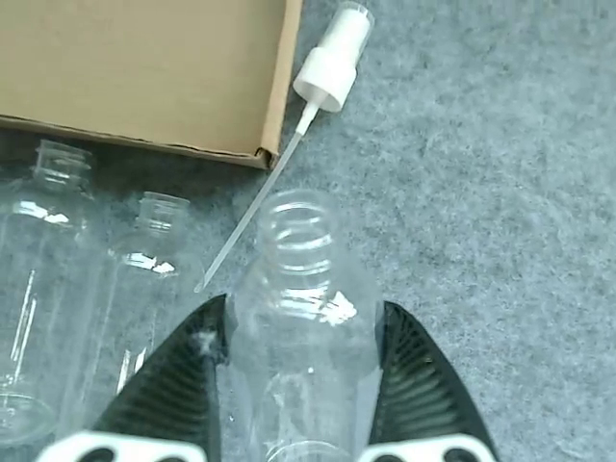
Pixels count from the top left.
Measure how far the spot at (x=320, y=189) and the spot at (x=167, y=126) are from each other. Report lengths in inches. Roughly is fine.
My estimate is 3 in.
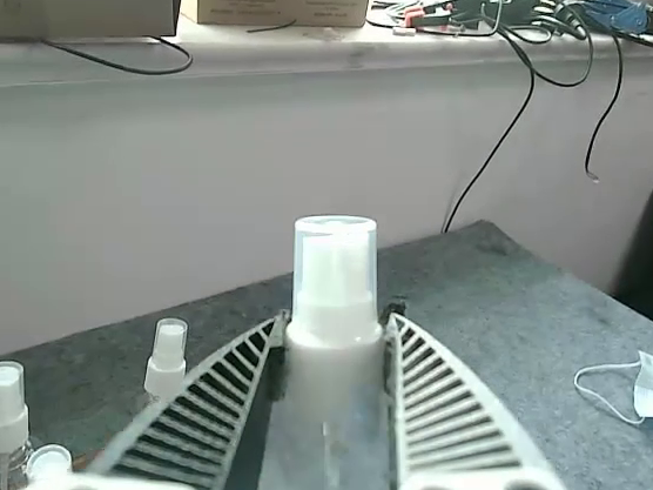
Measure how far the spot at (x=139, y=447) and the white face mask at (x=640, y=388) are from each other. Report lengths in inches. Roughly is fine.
My estimate is 22 in.
